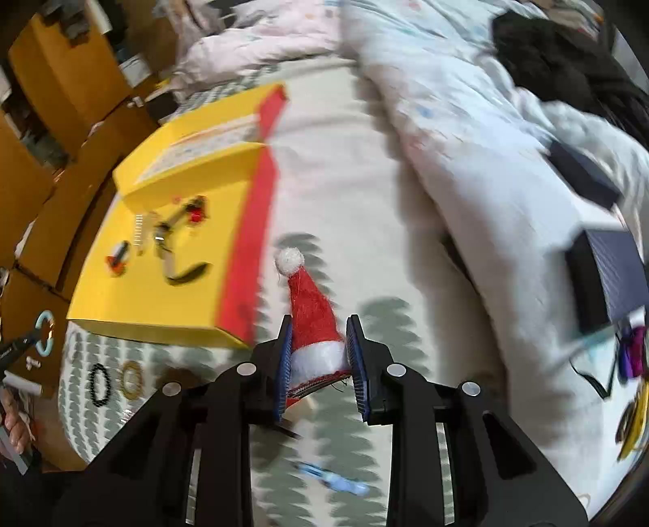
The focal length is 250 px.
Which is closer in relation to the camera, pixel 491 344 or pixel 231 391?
pixel 231 391

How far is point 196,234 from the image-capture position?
0.312 m

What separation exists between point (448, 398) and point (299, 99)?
56.9cm

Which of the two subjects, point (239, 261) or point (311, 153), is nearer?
point (239, 261)

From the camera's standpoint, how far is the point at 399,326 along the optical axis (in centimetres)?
21.1

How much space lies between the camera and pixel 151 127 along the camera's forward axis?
126.9 centimetres

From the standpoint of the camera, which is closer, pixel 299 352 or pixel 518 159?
pixel 299 352

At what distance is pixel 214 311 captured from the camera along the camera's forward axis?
239 millimetres

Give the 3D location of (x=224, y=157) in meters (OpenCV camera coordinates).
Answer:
(-0.139, -0.148, 0.323)

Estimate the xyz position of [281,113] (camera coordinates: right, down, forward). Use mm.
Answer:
(-75, -283, 422)

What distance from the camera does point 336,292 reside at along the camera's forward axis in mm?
235

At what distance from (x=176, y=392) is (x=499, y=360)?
0.248 meters

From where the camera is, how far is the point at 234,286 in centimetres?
19.4

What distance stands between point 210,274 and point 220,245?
41 millimetres

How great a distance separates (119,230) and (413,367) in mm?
511

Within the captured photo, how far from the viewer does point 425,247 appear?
251mm

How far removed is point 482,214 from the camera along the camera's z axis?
0.573ft

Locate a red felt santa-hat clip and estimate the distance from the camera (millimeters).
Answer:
(314,320), 109 millimeters
